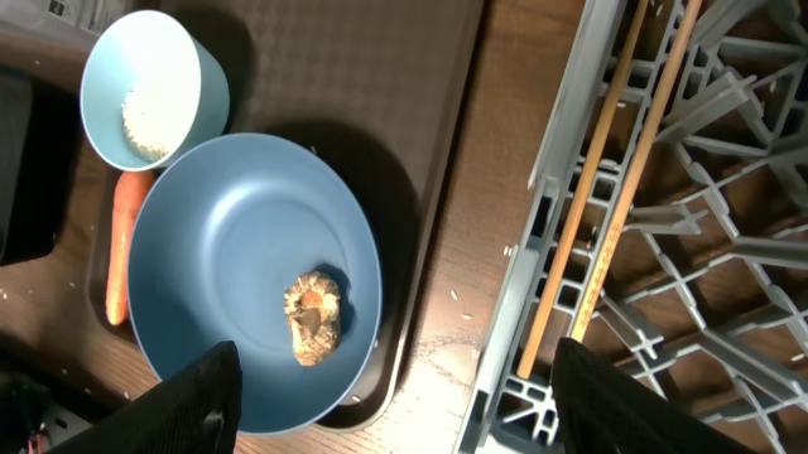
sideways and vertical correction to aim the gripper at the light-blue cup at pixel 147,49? Left: 206 millimeters; up: 64 millimeters.
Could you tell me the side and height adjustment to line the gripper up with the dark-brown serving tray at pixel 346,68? Left: 41 millimeters; up: 51 millimeters.
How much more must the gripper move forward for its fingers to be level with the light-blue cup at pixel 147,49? 283 millimeters.
